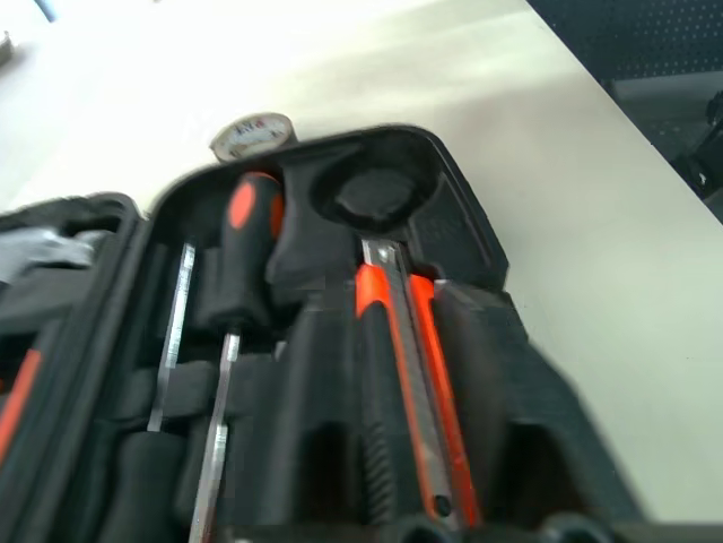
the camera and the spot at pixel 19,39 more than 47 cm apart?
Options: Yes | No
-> Yes
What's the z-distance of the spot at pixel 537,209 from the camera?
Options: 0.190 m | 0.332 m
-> 0.190 m
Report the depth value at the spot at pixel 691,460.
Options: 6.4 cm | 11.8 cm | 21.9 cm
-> 11.8 cm
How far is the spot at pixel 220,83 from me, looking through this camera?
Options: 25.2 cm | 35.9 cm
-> 35.9 cm
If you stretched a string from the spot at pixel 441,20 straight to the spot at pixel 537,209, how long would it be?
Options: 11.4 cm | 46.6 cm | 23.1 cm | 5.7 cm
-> 23.1 cm
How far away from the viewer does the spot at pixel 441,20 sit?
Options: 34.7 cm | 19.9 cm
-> 34.7 cm
